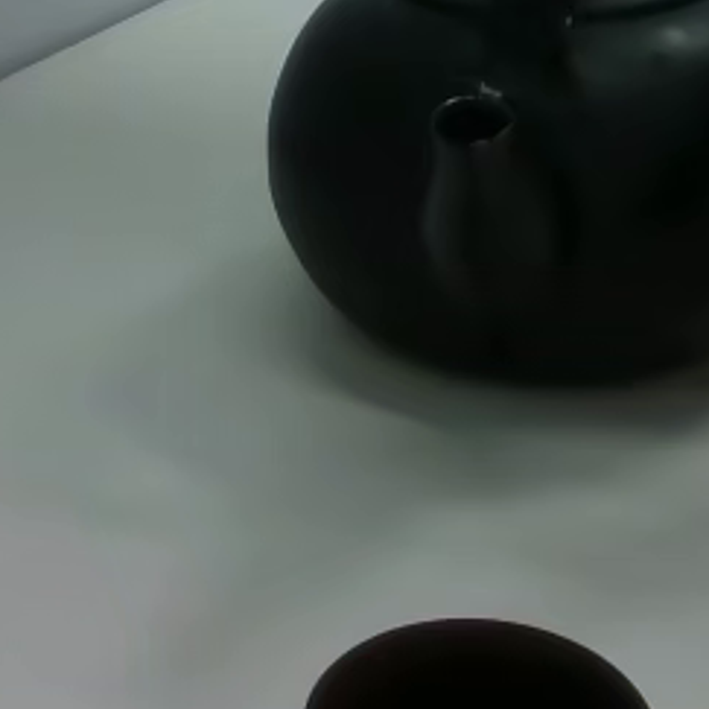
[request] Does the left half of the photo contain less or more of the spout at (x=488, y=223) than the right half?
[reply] less
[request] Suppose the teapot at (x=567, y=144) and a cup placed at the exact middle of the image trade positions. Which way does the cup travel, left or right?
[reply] right
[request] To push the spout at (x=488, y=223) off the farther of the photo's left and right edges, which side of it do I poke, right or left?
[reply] right
